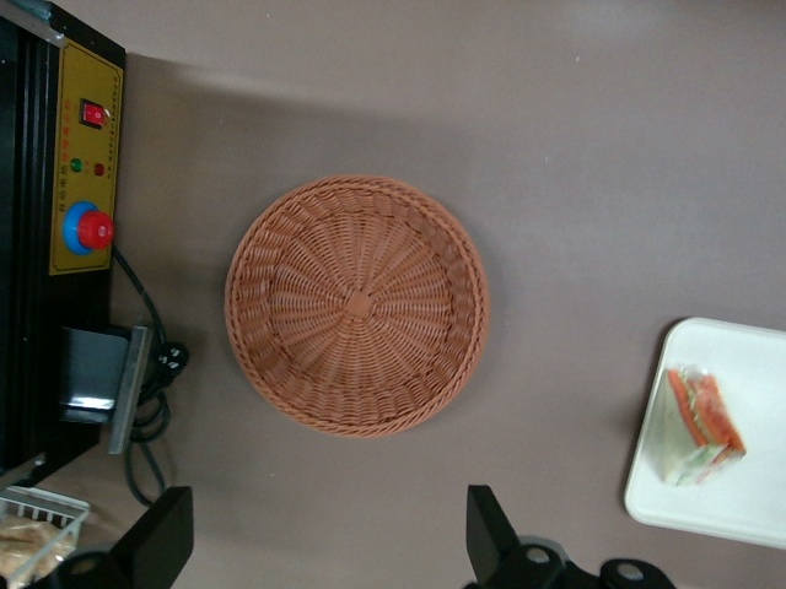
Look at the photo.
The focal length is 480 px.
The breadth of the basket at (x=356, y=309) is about 29cm.
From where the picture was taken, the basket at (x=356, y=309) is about 56cm away.
